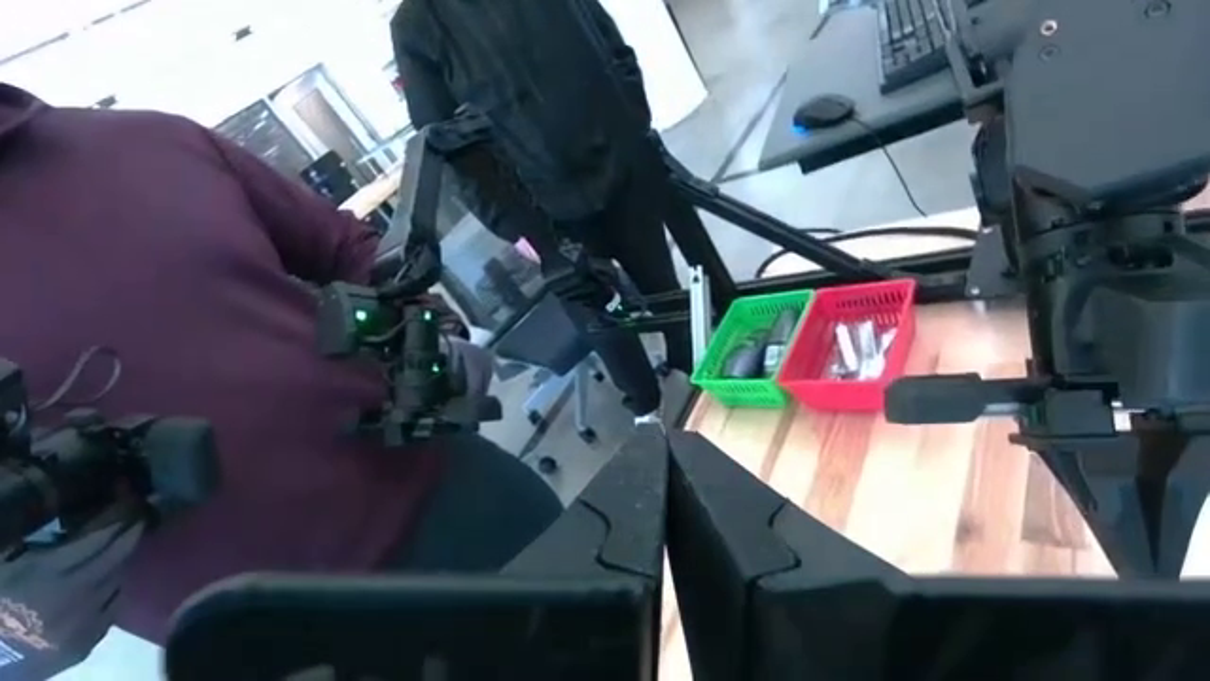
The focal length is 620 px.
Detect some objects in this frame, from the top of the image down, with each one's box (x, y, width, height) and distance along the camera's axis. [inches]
1. black computer mouse: [794, 95, 61, 34]; 41.4 in
2. silver metal part: [688, 267, 25, 102]; 32.4 in
3. red plastic basket: [777, 280, 138, 132]; 26.4 in
4. green plastic basket: [692, 289, 121, 120]; 31.0 in
5. black computer mouse: [722, 340, 44, 38]; 28.9 in

